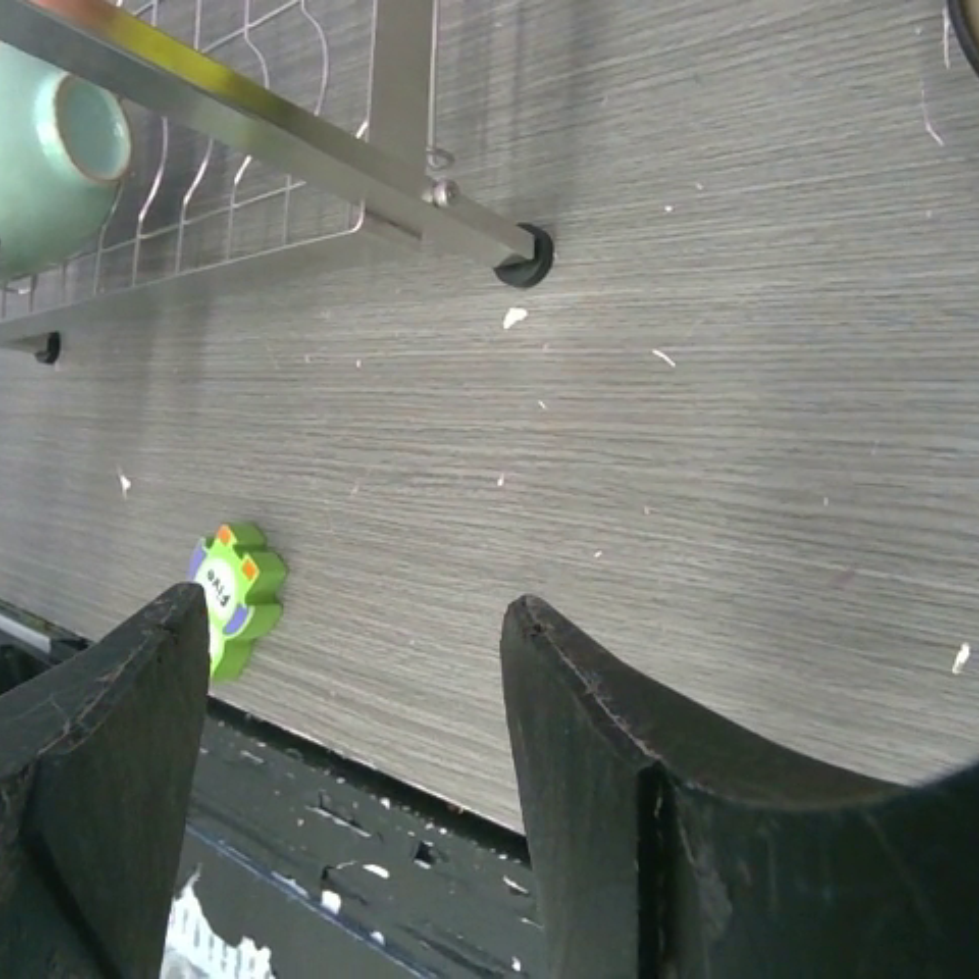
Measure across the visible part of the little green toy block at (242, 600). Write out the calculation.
Actual size ≈ 5.9 cm
Edges: (227, 524), (252, 646)
Apparent size = √((252 − 227)² + (646 − 524)²) = 125 px
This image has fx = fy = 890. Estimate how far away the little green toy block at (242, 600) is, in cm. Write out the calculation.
Distance = focal length × actual size / apparent size = 890 × 5.9 / 125 = 42.0 cm
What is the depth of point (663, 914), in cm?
6.7
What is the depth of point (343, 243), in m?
0.401
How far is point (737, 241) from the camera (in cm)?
27.8
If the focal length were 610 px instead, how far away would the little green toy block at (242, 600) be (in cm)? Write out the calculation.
Distance = focal length × actual size / apparent size = 610 × 5.9 / 125 = 28.8 cm
